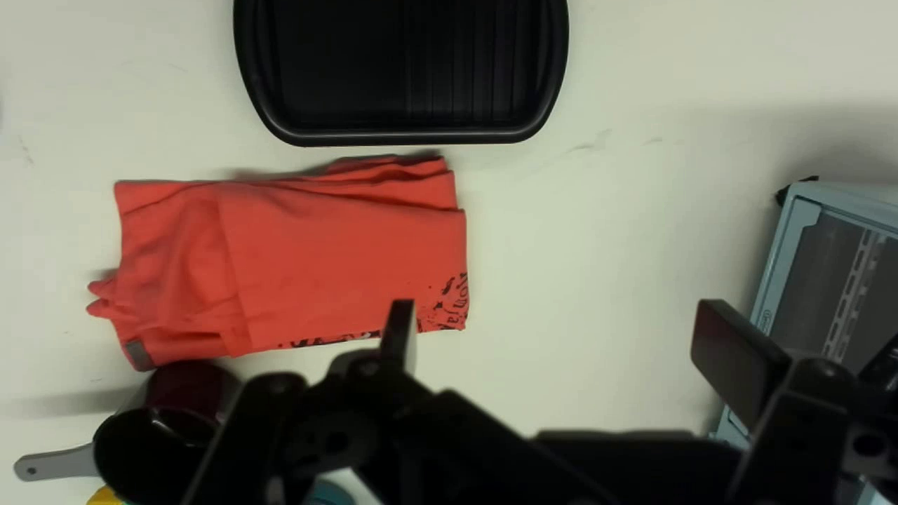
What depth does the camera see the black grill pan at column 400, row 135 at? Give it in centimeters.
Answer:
About 42.8 centimeters.
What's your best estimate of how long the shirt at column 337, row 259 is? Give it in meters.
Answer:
About 0.331 meters.
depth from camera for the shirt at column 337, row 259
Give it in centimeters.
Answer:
About 46.1 centimeters.
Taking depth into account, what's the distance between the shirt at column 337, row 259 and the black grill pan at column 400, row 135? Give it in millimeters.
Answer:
About 125 millimeters.
